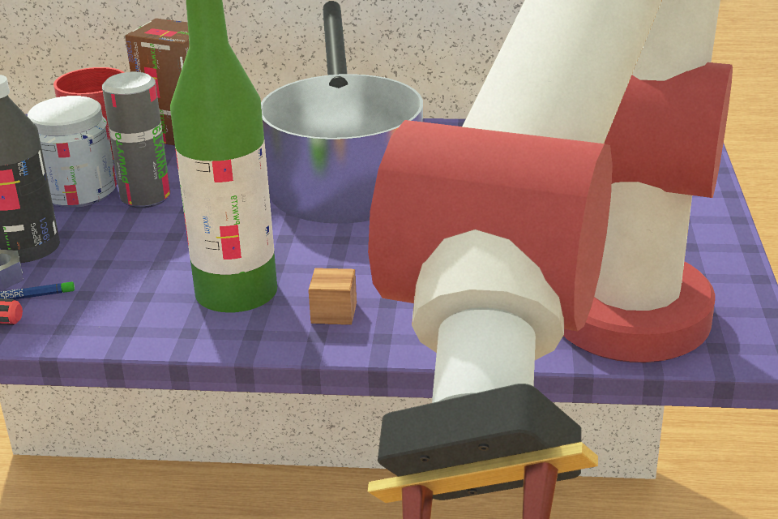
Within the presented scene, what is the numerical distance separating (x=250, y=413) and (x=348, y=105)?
29.04 inches

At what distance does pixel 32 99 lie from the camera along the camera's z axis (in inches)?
63.23

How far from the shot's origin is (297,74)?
61.11 inches

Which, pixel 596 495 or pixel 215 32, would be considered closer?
pixel 215 32

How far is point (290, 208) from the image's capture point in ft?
3.88

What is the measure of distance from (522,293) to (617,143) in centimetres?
32.6

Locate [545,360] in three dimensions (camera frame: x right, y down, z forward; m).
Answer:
(0.130, 0.084, 0.955)

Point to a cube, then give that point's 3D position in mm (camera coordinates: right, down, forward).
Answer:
(332, 296), at (-49, 32, 994)

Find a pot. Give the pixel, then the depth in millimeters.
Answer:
(332, 111), 1280 millimeters

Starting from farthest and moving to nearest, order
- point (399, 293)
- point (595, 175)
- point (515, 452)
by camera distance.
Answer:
point (399, 293) > point (595, 175) > point (515, 452)

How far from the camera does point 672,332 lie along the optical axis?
0.93 metres

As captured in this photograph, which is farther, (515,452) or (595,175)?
(595,175)

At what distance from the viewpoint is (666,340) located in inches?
36.82

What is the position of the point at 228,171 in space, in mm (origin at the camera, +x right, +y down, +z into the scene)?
(-134, -73, 961)

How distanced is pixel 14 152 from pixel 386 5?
59.7 centimetres

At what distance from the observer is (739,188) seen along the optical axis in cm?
121.1

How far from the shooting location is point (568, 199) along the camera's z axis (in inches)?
23.16

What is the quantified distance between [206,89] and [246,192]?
97mm

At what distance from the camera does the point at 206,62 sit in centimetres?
93.0
